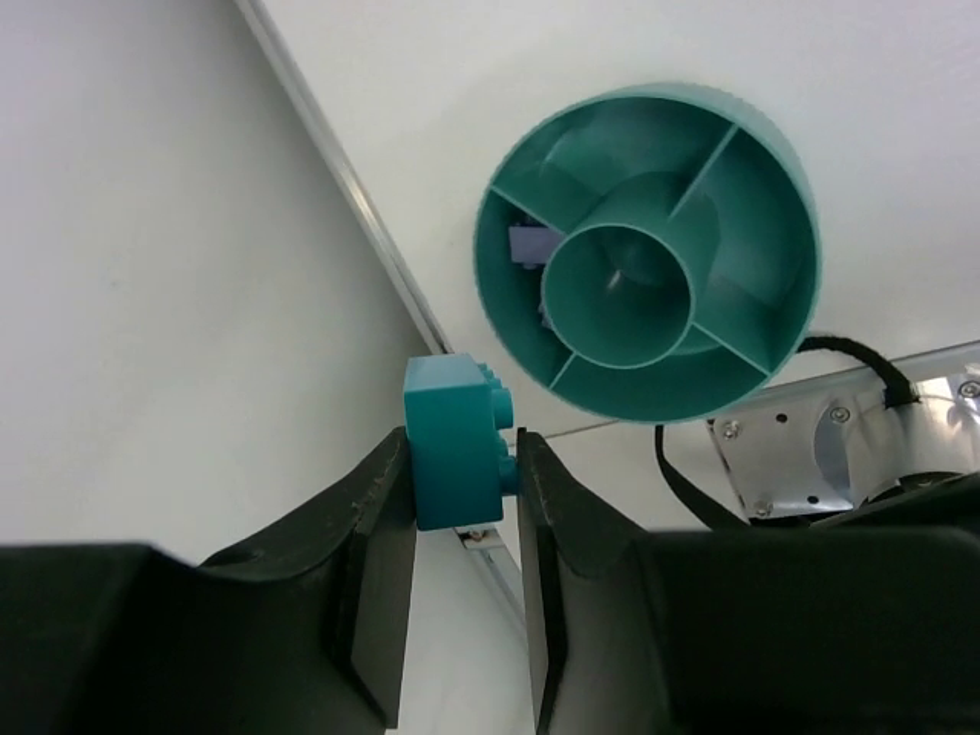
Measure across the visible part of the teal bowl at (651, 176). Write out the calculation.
Actual size: about 16.0 cm
Edges: (612, 94), (682, 420)
Size in pixels = sqrt((682 - 612)^2 + (420 - 94)^2) = 333 px
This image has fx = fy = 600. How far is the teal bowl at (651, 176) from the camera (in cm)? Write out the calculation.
Distance from the camera = focal length * actual size / size in pixels = 600 * 16.0 / 333 = 28.8 cm
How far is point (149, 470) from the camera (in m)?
0.343
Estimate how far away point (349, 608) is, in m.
0.073
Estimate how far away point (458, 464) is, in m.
0.130
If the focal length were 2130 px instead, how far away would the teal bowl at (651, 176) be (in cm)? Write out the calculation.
Distance from the camera = focal length * actual size / size in pixels = 2130 * 16.0 / 333 = 102.3 cm
